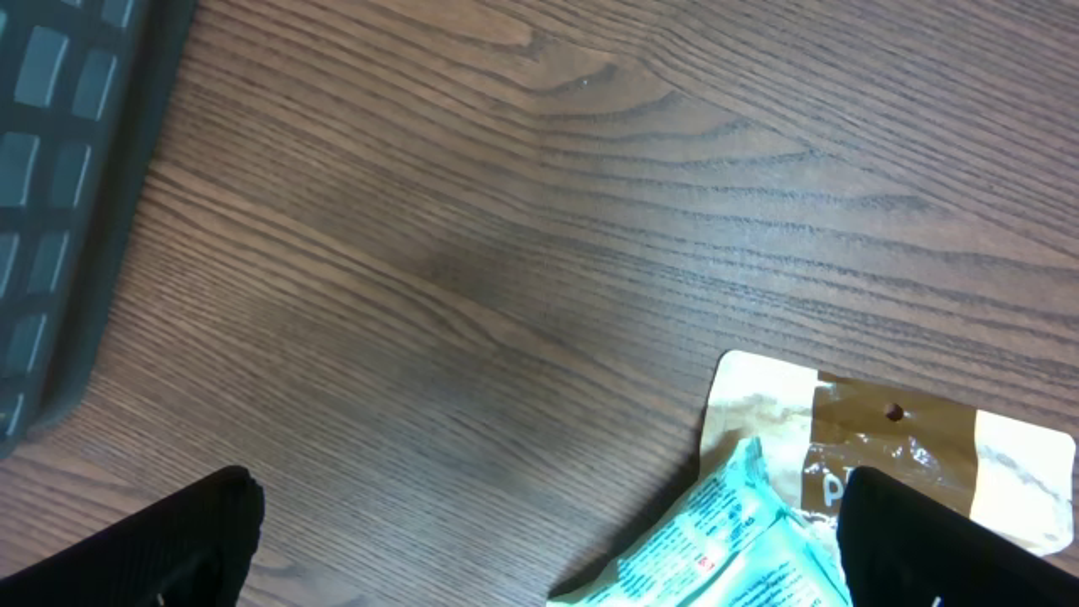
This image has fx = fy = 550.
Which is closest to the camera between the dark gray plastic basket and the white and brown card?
The dark gray plastic basket.
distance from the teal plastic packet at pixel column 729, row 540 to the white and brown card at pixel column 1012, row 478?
13.2 cm.
